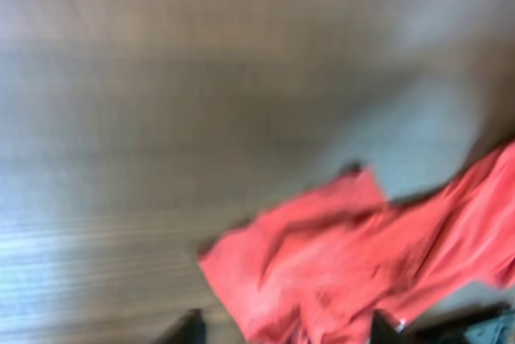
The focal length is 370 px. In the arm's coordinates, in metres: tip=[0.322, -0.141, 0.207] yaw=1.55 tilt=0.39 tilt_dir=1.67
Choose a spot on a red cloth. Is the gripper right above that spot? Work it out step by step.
Red cloth: pixel (341, 255)
Going straight down, the gripper lands at: (180, 130)
Error right in the image ≈ 0.154 m
Error up in the image ≈ -0.150 m
Image right, in the arm's axes = (cos(yaw), sin(yaw)) = (cos(1.55), sin(1.55)) = (0.021, 1.000)
Image up, in the arm's axes = (-sin(yaw), cos(yaw)) = (-1.000, 0.021)
Move = error right × image right + error up × image up = 0.154 × (0.021, 1.000) + (-0.150) × (-1.000, 0.021) = (0.153, 0.151) m
New position = tip + move = (0.322, -0.141) + (0.153, 0.151) = (0.475, 0.010) m
Length of the move = √(0.153² + 0.151²) = 0.215 m
Lined up (within 0.02 m)? 0.215 ≥ 0.02, so no
